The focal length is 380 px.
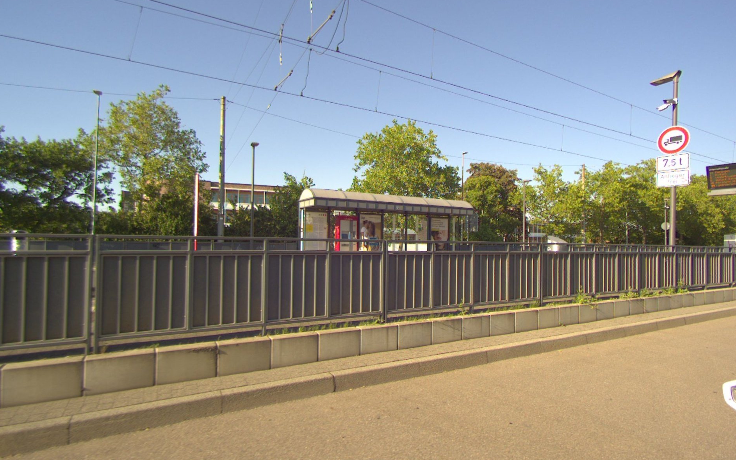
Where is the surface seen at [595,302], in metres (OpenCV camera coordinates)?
(3.95, 1.20, 6.65)

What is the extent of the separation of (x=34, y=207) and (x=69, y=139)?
16.0 feet

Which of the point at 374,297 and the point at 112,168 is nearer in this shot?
the point at 374,297

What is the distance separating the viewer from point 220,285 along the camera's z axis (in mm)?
3674

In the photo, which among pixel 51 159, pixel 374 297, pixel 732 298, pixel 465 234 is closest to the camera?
pixel 374 297

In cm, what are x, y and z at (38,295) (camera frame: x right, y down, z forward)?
(-260, 50, 305)

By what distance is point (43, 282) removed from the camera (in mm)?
3052

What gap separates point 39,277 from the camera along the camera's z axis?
305 centimetres

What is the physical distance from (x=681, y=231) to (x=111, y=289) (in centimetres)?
8011

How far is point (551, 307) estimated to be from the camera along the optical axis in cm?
599

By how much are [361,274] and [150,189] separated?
86.3 feet

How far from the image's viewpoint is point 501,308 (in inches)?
224

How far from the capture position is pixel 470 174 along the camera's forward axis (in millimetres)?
55153

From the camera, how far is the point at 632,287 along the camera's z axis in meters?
7.33

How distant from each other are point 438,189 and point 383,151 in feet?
18.8

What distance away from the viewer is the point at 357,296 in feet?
14.6

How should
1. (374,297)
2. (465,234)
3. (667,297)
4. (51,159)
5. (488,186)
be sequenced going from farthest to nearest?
(488,186) > (465,234) > (51,159) > (667,297) > (374,297)

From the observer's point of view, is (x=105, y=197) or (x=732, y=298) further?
(x=105, y=197)

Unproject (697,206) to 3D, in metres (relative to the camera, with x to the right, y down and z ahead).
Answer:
(52.36, -3.63, 60.92)

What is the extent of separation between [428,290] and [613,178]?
2208 inches

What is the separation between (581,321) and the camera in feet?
20.7

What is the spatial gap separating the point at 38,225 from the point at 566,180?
2034 inches

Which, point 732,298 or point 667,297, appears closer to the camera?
point 667,297
